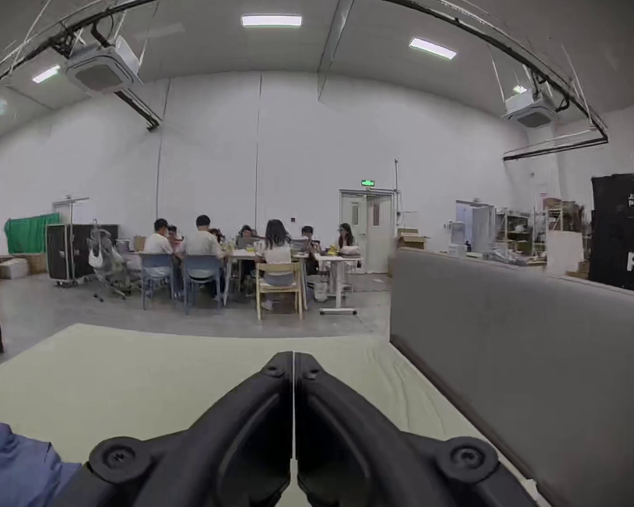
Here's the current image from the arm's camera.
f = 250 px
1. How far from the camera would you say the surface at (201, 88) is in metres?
Approximately 5.27 meters.
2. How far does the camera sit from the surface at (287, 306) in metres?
It's 3.61 meters away.
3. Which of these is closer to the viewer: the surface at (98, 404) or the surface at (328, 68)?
Should be the surface at (98, 404).
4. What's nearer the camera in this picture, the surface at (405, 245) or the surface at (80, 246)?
Going with the surface at (80, 246).
